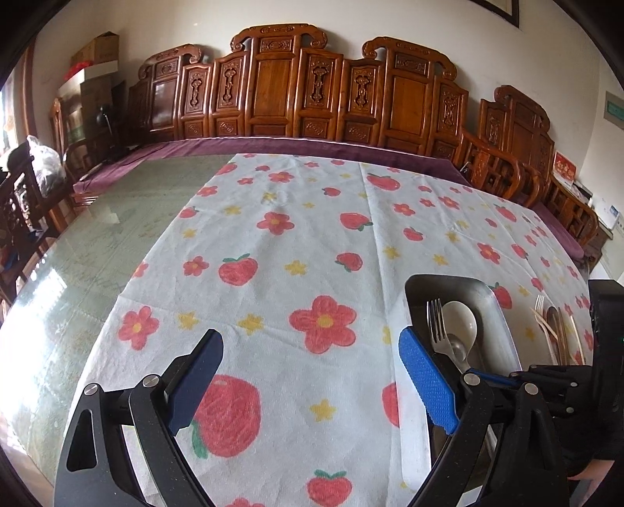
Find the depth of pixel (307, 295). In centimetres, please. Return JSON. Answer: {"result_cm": 26.9}
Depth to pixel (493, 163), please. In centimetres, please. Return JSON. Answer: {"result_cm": 73.4}
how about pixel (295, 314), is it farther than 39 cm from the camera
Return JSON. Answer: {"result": false}
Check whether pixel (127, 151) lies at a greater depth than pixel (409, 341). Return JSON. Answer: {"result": true}
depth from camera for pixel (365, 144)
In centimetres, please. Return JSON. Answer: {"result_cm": 110.3}
